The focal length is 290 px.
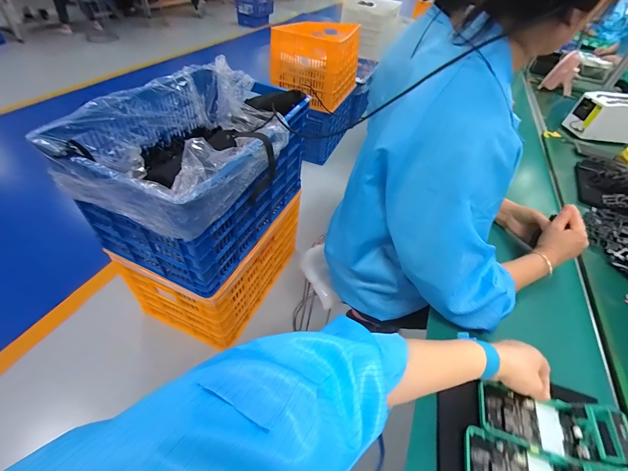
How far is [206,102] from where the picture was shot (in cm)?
108.3

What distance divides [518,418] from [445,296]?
19.4cm

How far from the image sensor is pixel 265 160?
2.708 ft

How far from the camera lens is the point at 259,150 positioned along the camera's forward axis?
0.759 m

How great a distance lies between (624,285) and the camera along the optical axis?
24.72 inches

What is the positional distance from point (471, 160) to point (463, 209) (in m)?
0.068

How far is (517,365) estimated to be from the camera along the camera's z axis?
392 millimetres

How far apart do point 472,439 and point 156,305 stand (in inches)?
42.24

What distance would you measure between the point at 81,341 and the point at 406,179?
4.076ft

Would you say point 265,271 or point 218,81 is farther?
point 265,271

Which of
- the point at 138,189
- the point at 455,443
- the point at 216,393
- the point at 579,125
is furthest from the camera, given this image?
the point at 579,125

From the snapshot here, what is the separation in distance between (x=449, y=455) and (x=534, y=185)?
1.773 metres

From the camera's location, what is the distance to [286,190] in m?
1.155

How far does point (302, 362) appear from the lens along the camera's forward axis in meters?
0.294

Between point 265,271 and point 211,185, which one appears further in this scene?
point 265,271

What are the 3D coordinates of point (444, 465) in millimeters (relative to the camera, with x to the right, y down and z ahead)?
(176, 311, 394)

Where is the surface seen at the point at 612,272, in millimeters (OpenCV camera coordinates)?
(667, 83, 653)

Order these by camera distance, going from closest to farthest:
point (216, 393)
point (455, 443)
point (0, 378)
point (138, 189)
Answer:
point (216, 393) < point (455, 443) < point (138, 189) < point (0, 378)

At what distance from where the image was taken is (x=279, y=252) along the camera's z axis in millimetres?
1333

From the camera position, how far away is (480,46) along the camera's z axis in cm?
42.7

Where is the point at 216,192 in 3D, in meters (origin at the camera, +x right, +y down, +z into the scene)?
(-0.223, -0.098, 0.666)

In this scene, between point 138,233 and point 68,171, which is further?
point 138,233

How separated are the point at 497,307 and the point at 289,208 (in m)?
0.871
